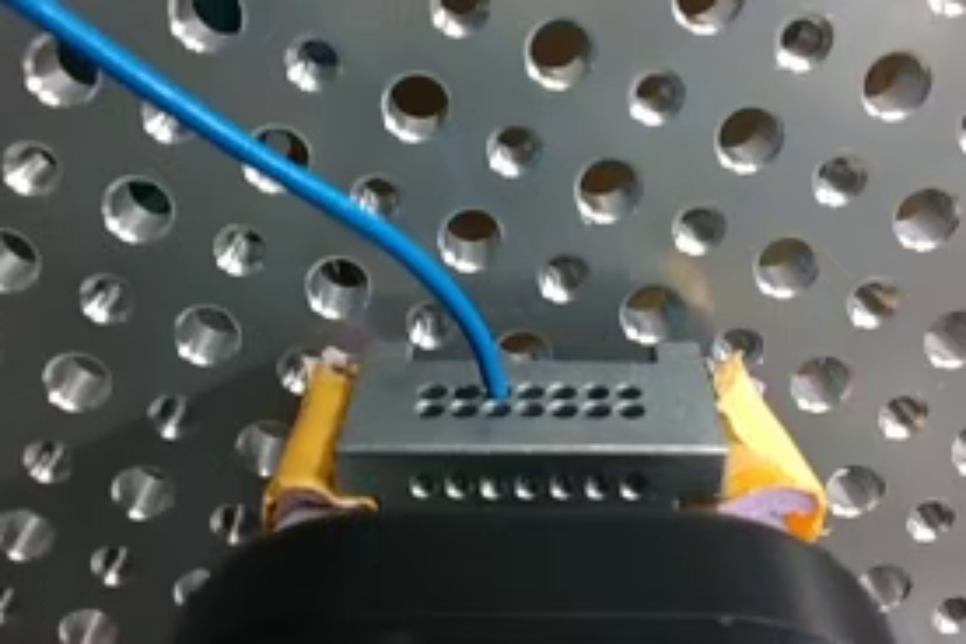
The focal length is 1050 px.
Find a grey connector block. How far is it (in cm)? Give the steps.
Position in the image: (603, 435)
Endpoints: (344, 429), (718, 424)
Apparent span = sqrt((718 - 344)^2 + (429 - 424)^2) = 374 px
Real span: about 3.8 cm
Depth = focal length * real span / apparent span = 1050 * 3.8 / 374 = 10.7 cm
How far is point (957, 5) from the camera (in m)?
0.138
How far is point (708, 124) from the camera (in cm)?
14.1
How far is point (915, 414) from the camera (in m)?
0.161
